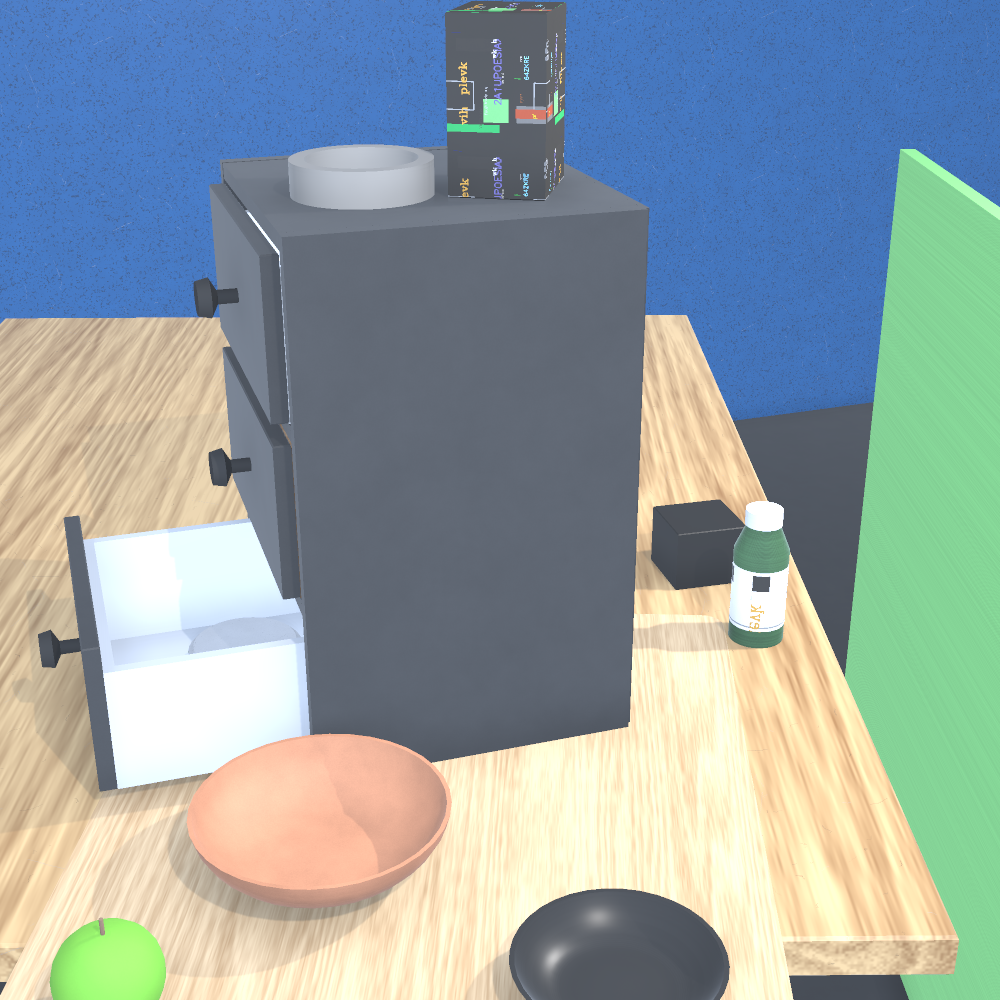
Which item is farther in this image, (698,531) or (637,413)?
(698,531)

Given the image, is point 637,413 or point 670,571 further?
point 670,571

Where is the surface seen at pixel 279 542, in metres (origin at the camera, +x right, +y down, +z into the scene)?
(-0.145, 0.028, 0.968)

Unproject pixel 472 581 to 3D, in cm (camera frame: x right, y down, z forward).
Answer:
(-1.9, 5.5, 100.5)

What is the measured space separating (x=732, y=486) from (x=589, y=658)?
0.50 m

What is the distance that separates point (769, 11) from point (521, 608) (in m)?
2.92

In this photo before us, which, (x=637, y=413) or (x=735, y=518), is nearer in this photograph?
(x=637, y=413)

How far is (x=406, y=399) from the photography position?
0.94 metres

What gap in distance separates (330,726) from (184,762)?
0.337 feet

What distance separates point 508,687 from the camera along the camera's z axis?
104.8 centimetres

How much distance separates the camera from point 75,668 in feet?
3.86

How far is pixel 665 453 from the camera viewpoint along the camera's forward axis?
1594mm

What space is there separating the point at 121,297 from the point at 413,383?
2.54m

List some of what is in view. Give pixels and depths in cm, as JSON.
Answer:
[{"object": "box", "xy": [695, 543], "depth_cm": 128.3}]

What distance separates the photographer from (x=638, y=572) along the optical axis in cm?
133.0

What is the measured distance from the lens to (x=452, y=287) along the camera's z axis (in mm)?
919

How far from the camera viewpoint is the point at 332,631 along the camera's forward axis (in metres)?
0.99

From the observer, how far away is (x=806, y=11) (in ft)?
11.84
